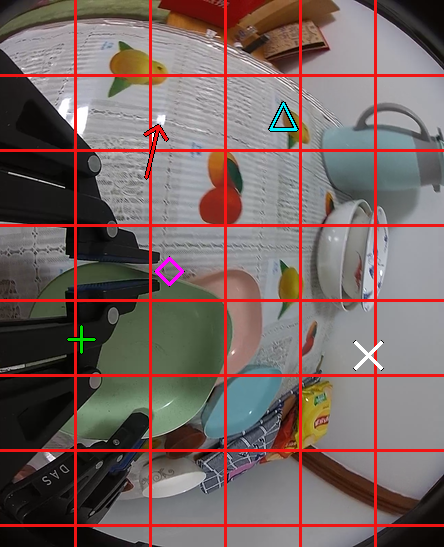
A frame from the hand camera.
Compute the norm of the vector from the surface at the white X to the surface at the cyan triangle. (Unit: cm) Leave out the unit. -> 52.6
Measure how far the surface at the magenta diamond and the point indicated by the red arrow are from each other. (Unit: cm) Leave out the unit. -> 14.2
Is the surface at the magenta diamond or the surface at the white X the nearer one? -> surface at the magenta diamond
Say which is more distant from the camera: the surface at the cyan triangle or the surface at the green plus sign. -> surface at the cyan triangle
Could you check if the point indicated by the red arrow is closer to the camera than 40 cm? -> yes
